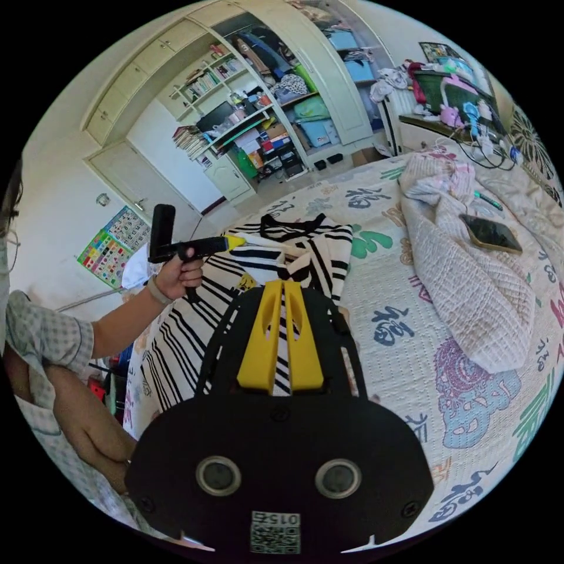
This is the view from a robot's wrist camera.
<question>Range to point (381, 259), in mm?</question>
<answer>Depth: 228 mm.</answer>
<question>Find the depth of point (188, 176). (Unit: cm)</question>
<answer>I'd say 178.7 cm.</answer>
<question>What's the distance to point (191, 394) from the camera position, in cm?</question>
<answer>Depth: 24.4 cm.</answer>
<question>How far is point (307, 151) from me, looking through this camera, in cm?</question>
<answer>Roughly 137.2 cm from the viewpoint.</answer>
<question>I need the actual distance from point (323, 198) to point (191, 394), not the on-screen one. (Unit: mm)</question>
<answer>Estimated: 523 mm.</answer>
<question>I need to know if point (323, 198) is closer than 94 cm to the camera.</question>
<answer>Yes</answer>
